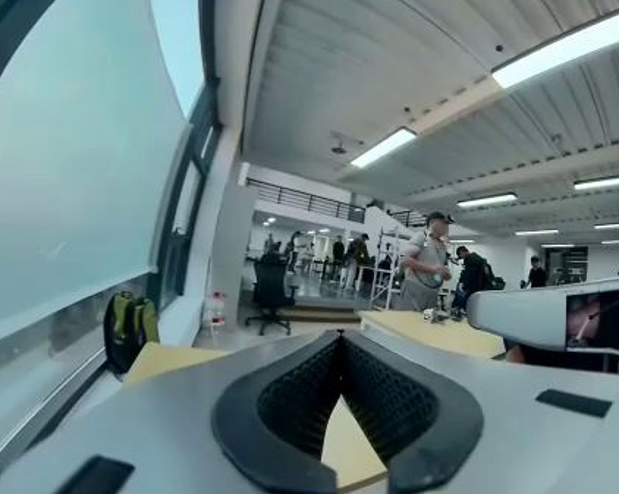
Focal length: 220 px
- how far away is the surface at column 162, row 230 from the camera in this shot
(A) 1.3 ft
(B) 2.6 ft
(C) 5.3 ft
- C
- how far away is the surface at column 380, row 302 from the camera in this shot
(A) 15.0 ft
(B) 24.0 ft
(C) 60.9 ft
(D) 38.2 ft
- A
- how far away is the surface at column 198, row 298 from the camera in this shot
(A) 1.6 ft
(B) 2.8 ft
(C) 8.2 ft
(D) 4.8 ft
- C
